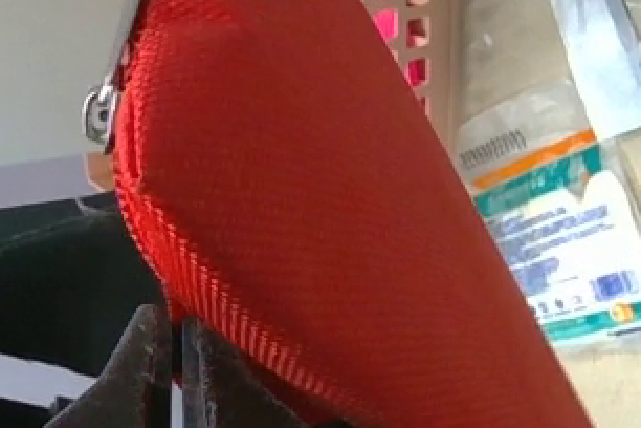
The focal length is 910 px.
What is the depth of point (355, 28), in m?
0.152
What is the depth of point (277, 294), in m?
0.128
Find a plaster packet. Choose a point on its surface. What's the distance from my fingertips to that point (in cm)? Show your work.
Where the fingertips would meet: at (178, 322), depth ~ 15.0 cm
Plaster packet: at (551, 202), depth ~ 43.1 cm
Ahead = object depth - fingertip depth = 43.1 - 15.0 = 28.1 cm
Right of the fingertips ~ 17.4 cm
Down from the fingertips ~ -2.8 cm
Total distance = sqrt(ahead**2 + right**2 + down**2) = sqrt(28.1**2 + 17.4**2 + (-2.8)**2) = 33.2 cm
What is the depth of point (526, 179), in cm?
44.5
